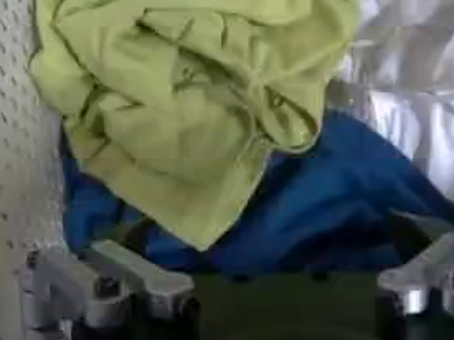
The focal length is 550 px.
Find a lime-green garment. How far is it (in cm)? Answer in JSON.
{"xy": [198, 30], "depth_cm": 30.7}
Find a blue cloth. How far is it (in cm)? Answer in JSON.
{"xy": [311, 226], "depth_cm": 32.8}
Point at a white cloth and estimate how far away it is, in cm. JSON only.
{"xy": [433, 83], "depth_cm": 35.1}
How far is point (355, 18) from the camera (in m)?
0.369
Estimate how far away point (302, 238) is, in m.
0.327
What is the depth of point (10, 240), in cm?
22.7
